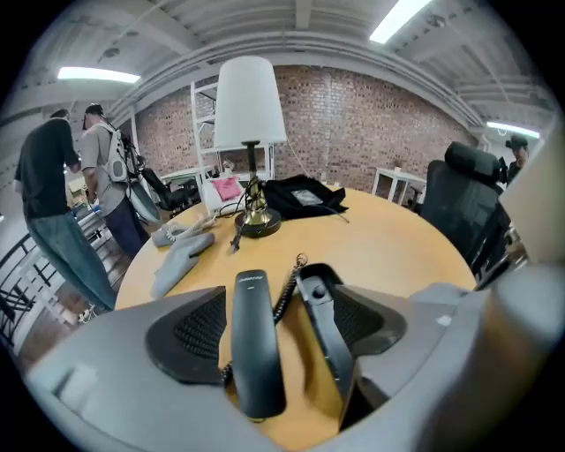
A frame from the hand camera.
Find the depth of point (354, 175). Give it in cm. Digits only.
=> 208.7
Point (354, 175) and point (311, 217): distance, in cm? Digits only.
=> 225.8
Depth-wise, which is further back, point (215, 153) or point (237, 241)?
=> point (215, 153)
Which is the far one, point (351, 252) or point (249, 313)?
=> point (351, 252)
